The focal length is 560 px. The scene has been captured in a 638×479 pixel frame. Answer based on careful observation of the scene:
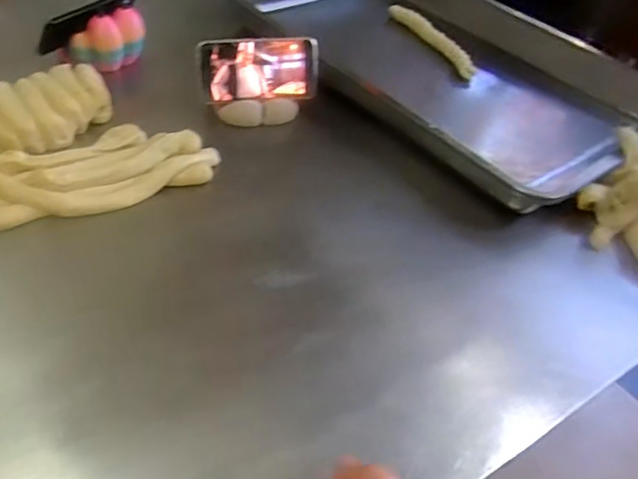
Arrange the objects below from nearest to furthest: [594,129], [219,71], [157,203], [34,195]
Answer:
1. [34,195]
2. [157,203]
3. [219,71]
4. [594,129]

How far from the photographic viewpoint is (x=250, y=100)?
2.421ft

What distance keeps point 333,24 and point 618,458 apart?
3.769 feet

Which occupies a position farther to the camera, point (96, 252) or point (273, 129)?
point (273, 129)

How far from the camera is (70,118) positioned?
0.636 meters

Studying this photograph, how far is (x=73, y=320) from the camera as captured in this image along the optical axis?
22.20 inches

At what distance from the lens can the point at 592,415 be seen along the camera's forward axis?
4.639 feet

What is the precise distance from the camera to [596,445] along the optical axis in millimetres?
1424

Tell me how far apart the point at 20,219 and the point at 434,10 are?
846mm

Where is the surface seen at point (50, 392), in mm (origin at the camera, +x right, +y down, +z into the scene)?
(-284, 162, 547)

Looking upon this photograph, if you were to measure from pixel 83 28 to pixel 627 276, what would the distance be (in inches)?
28.02

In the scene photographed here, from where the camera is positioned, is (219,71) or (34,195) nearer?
(34,195)

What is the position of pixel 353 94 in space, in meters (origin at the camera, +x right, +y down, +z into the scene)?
(0.037, -0.188, 0.777)

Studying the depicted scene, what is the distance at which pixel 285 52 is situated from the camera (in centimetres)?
75.2

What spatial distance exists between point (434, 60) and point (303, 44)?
0.312 meters

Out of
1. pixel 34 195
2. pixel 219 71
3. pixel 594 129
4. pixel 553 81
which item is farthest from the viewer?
pixel 553 81

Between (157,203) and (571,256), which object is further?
(571,256)

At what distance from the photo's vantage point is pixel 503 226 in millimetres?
742

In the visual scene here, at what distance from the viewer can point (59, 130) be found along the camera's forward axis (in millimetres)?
625

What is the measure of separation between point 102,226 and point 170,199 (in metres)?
0.086

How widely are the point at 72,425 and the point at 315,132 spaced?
0.477 meters

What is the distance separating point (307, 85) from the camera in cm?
77.5

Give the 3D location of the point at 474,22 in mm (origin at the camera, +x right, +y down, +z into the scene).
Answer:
(250, -366, 1063)
